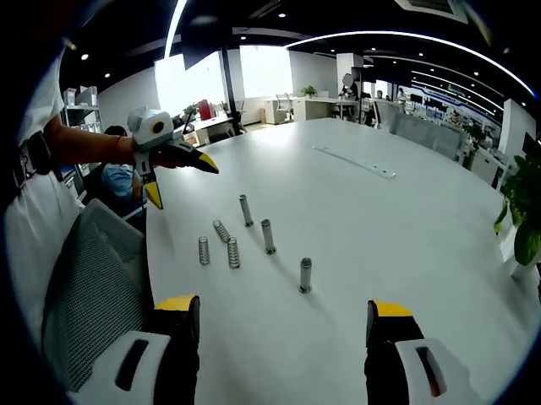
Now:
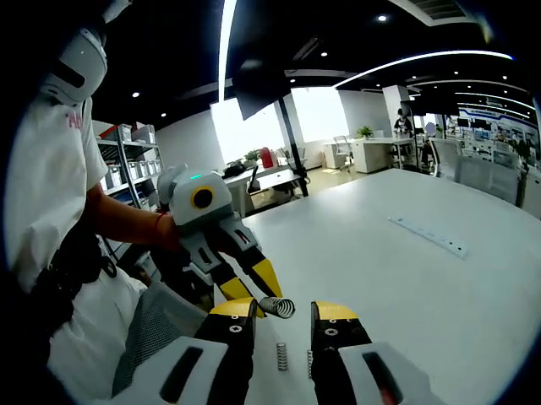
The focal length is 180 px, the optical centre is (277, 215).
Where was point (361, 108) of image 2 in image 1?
[310, 70]
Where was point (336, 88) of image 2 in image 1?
[288, 48]
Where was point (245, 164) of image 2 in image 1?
[183, 118]
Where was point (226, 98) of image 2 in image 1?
[171, 54]
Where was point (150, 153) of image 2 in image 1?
[91, 116]
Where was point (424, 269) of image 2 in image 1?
[350, 182]
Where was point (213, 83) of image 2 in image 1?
[161, 39]
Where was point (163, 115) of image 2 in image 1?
[107, 75]
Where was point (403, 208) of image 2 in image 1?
[332, 143]
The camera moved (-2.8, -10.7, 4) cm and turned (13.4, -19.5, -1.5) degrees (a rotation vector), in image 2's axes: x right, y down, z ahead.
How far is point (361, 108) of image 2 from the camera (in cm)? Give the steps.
Match in image 1: (310, 70)
Lens distortion: too large to triangulate
Depth by eye ≈ 437.9 cm
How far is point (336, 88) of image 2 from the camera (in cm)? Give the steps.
Match in image 1: (288, 48)
Lens distortion: too large to triangulate
Depth by eye ≈ 406.4 cm
